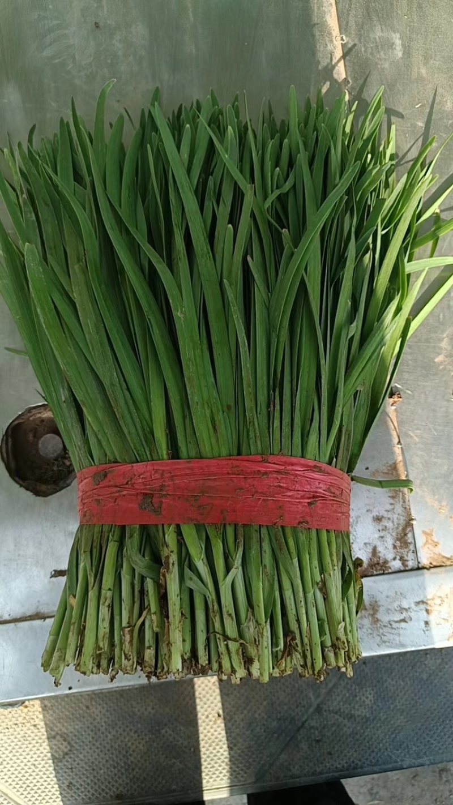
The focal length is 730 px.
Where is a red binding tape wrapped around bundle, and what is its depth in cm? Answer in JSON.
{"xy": [217, 492], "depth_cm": 39.9}
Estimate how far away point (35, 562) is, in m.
0.538
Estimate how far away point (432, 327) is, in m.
0.566
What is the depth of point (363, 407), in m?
0.452
